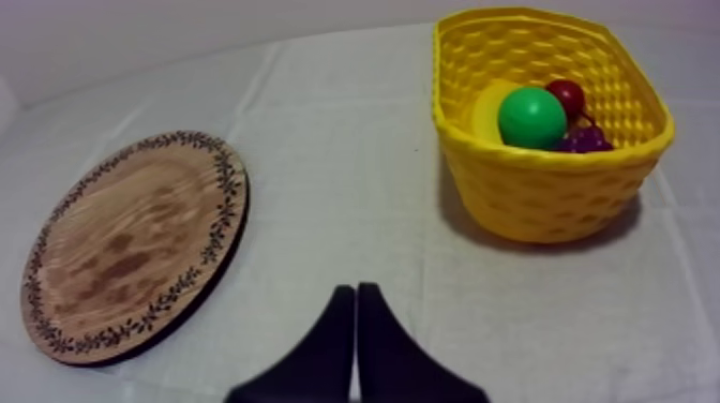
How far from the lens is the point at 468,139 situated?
23.2 centimetres

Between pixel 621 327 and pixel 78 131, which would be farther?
pixel 78 131

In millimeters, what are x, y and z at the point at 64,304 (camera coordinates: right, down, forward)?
(-307, 102, 326)

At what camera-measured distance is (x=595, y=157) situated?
0.211 metres

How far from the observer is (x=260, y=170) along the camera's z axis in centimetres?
40.9

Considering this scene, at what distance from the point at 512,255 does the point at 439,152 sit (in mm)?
131

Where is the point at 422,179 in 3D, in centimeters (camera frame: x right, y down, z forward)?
(4.5, -2.1, 36.9)

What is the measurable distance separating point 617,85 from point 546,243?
0.536 feet

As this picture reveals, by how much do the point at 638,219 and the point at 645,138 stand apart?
0.072 m

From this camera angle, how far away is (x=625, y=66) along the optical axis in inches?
11.83

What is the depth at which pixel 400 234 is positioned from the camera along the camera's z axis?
33.1cm

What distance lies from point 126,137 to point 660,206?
0.640m

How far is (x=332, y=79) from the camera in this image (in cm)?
50.6

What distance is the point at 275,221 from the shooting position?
360mm

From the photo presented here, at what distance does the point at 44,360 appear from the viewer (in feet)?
0.928

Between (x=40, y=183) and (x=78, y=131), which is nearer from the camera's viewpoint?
(x=40, y=183)

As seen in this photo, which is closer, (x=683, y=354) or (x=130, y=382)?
(x=683, y=354)
